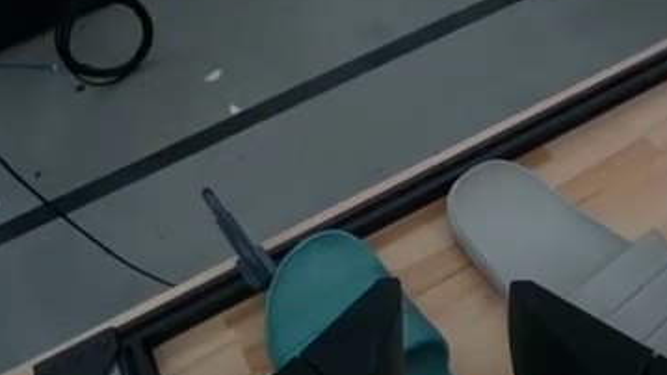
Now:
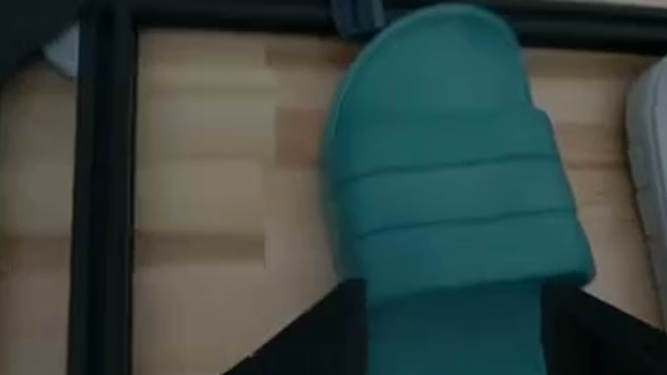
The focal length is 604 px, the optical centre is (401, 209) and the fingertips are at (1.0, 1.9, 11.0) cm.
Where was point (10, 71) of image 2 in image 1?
out of view
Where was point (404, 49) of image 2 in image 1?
[287, 278]
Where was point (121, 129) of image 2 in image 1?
out of view
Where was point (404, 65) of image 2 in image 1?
[290, 287]
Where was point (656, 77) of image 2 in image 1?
[450, 206]
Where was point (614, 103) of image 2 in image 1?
[445, 232]
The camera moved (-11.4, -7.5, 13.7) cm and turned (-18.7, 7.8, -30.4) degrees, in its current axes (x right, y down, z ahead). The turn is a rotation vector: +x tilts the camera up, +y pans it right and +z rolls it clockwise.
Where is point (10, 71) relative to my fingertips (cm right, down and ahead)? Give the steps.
Match in image 1: out of view, so can't triangulate
Estimated depth ≈ 23.7 cm
Right of the camera ≈ -15.6 cm
Down from the camera ≈ -5.5 cm
Offset = (right, down, depth) - fingertips = (-15.6, -5.5, 23.7) - (1.0, 1.9, 11.0) = (-16.6, -7.4, 12.7) cm
Between the fingers? no
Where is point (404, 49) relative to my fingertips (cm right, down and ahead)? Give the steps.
Match in image 1: (287, 278)
Lens distortion: small
With the camera's turn undone = (287, 278) rotated by (18.7, -7.8, 30.4) degrees = (230, -9)
Disparity in x = 230 - 404 = -174 px
Pixels from centre = 230 - 401 = -171 px
Depth = (focal length × move right - pixels from centre × move ahead) / disparity = (604 × (-11.4) - (-171) × 13.7) / (-174) = (-6885.6 - (-2342.7)) / (-174) = -4542.9 / (-174) = 26.1 cm
Right of the camera = (x - centre x) × depth / focal length = (404 - 401) × 26.1 / 604 = 0.1 cm
Down from the camera = (y - centre y) × depth / focal length = (49 - 209) × 26.1 / 604 = -6.9 cm
Offset = (right, down, depth) - fingertips = (0.1, -6.9, 26.1) - (1.0, 1.9, 11.0) = (-0.9, -8.8, 15.1) cm
Between the fingers? no
